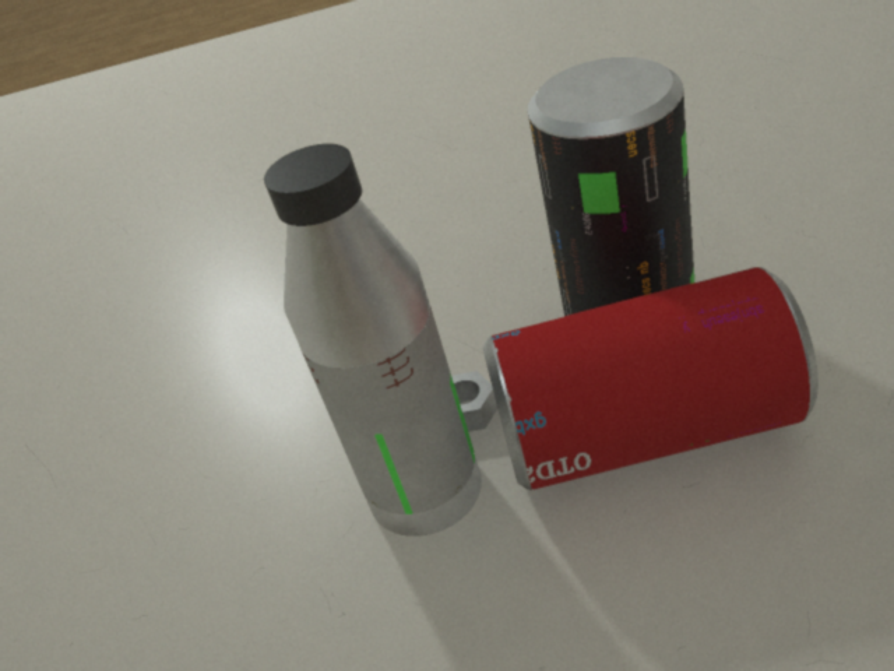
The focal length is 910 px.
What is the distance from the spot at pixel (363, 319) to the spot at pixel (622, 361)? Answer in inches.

4.1 inches

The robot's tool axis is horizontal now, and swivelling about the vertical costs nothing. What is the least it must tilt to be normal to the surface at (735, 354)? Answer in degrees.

45°

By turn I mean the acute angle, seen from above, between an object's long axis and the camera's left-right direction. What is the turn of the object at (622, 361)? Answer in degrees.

8°

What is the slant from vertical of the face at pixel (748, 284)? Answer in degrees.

83°

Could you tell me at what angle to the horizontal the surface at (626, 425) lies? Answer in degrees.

74°

